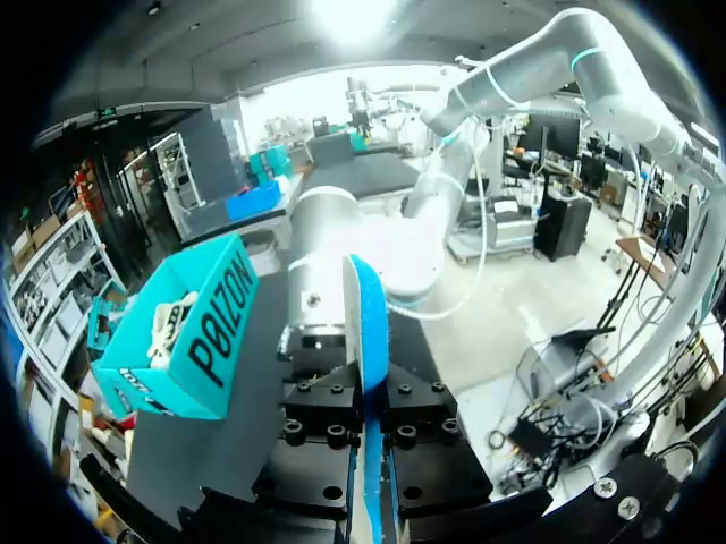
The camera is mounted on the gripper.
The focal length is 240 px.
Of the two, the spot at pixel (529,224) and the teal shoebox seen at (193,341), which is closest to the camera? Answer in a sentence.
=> Of the teal shoebox seen at (193,341) and the spot at pixel (529,224), the one nearer the lens is the teal shoebox seen at (193,341).
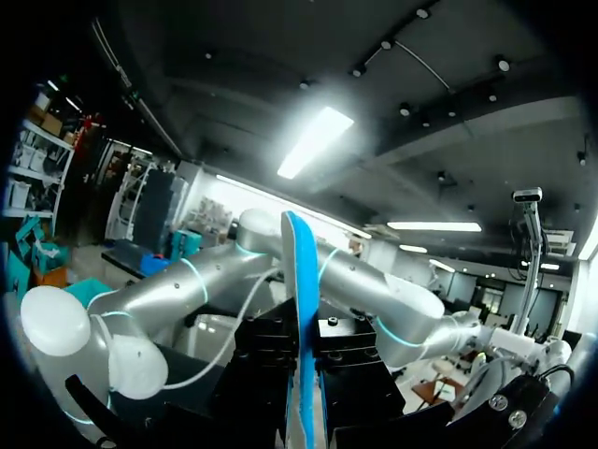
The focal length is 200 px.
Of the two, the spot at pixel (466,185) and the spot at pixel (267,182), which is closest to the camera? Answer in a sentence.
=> Of the spot at pixel (267,182) and the spot at pixel (466,185), the one nearer the lens is the spot at pixel (466,185).
